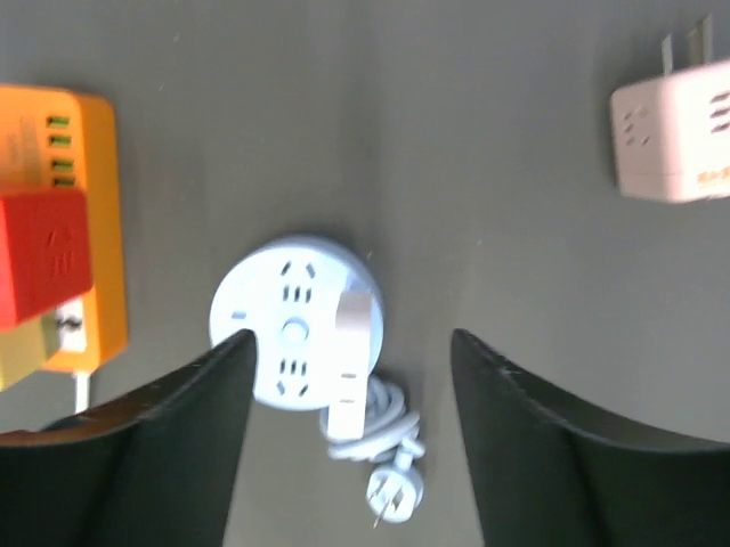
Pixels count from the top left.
the red plug distance to camera: 20.6 cm.
required lateral move for the orange power strip: Left.
end effector lateral offset to the white adapter at x=670, y=119: 14.1 cm to the right.
